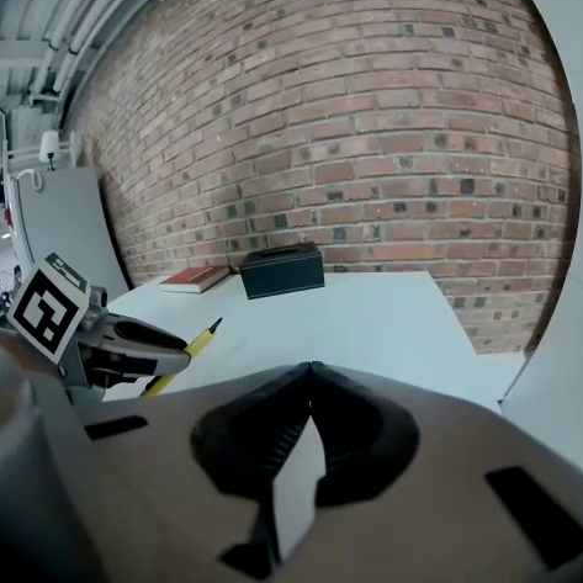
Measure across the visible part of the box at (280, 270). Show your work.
Actual span ≈ 19.4 cm
Edges: (241, 277), (321, 263)
Span in pixels = sqrt((321 - 241)^2 + (277 - 263)^2) = 81 px
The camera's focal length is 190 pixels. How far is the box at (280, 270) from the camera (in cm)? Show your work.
Distance from the camera = focal length * actual span / span in pixels = 190 * 19.4 / 81 = 45.5 cm
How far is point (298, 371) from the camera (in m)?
0.099
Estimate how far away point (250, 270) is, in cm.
42.1
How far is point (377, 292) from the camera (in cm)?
40.8
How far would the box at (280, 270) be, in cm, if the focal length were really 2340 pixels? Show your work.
Distance from the camera = focal length * actual span / span in pixels = 2340 * 19.4 / 81 = 560.4 cm
